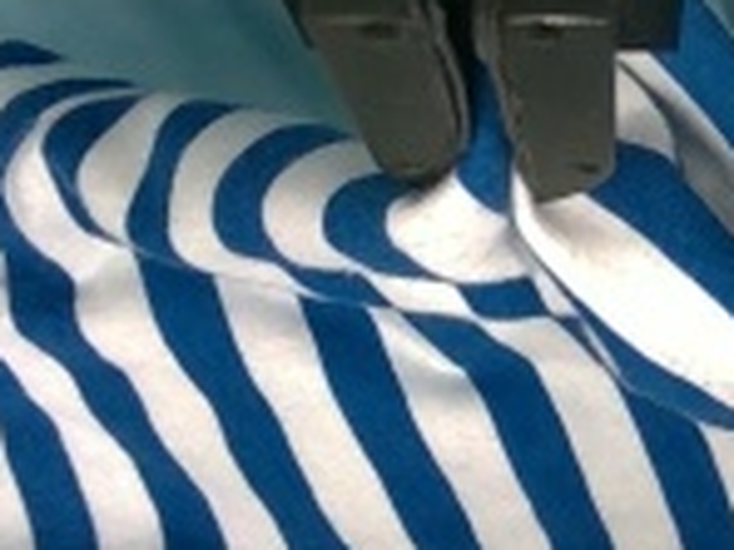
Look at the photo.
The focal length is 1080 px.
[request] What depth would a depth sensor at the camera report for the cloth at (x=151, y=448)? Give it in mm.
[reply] 171
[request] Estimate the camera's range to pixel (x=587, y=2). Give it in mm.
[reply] 74
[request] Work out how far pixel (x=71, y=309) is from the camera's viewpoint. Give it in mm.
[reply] 167
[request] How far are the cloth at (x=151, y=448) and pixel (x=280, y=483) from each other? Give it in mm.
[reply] 20
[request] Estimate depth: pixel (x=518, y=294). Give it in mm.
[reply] 133
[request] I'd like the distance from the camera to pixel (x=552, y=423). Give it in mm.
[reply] 151
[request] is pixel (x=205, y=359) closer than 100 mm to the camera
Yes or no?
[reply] no
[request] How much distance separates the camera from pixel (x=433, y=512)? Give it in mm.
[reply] 158
